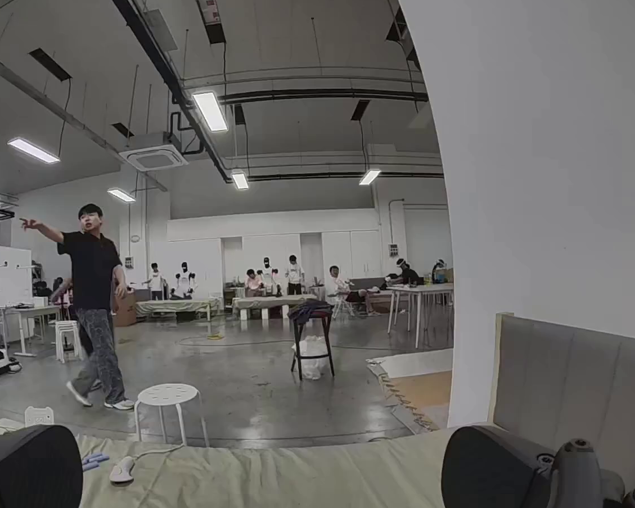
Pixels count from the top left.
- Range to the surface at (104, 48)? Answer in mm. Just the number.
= 4158
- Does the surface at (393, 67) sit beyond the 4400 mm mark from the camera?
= yep
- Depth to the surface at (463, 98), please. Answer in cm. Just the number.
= 122.8
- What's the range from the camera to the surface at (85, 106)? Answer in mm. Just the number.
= 5618
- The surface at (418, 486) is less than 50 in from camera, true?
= yep
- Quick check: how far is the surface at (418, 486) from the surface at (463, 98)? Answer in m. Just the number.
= 1.428
